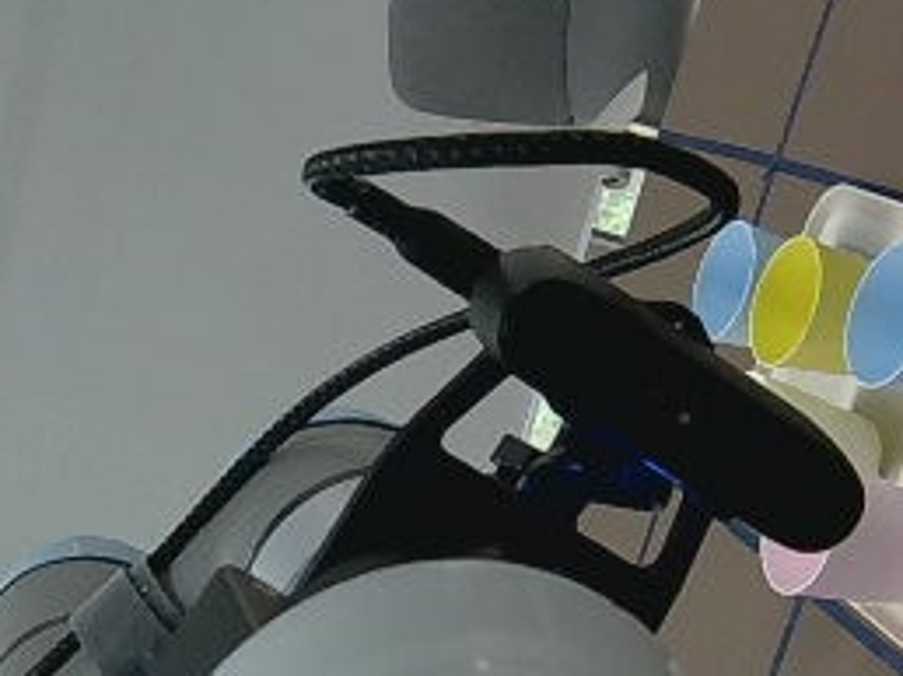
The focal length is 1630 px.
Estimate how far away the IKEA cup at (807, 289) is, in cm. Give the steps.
Real size ~ 7.2 cm
Edge pixels: (791, 367), (817, 244)
Apparent size = sqrt((817 - 791)**2 + (367 - 244)**2) = 126 px
Distance = focal length * real size / apparent size = 1630 * 7.2 / 126 = 93.1 cm
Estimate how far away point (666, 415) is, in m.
0.314
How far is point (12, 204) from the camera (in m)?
2.260
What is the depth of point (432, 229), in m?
0.330
